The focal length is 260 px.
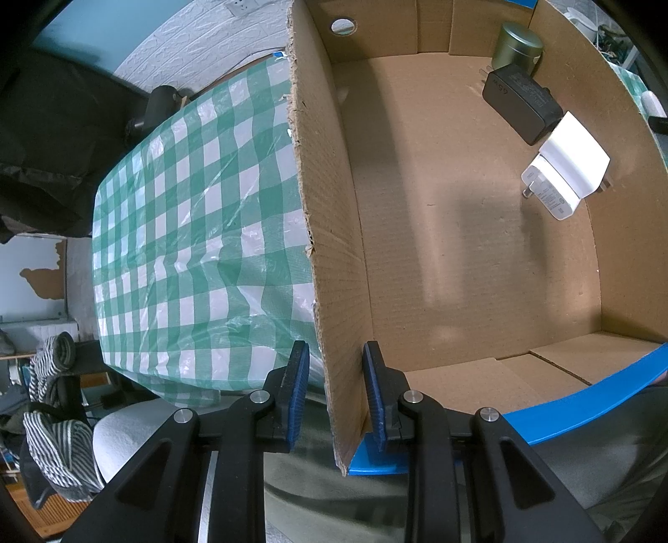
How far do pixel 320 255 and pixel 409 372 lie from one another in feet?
0.443

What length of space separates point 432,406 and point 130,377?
49.6 cm

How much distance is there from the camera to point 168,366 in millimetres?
284

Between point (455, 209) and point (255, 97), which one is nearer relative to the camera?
point (455, 209)

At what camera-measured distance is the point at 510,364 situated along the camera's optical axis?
0.490ft

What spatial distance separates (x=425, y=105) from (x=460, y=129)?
0.038 metres

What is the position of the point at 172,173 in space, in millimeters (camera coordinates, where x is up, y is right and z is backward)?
(163, -245, -310)

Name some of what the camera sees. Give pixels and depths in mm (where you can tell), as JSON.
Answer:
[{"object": "green tin", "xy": [520, 46]}, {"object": "chair", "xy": [59, 418]}, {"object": "open cardboard box", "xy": [459, 251], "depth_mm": 173}, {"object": "black charger", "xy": [522, 105]}, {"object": "white plug adapter", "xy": [564, 176]}]

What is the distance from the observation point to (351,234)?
0.150 metres

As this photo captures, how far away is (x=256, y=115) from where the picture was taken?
0.254 meters

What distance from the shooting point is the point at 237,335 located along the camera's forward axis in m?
0.258

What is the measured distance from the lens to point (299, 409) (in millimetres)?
82

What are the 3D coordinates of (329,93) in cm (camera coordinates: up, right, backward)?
(13.9, -0.3, -15.3)

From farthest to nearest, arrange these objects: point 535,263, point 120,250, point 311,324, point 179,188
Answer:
point 120,250
point 179,188
point 311,324
point 535,263

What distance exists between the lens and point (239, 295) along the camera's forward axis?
0.860 feet

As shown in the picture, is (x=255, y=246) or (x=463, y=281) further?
(x=255, y=246)

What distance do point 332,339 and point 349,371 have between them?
0.080ft

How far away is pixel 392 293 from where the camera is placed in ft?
0.604
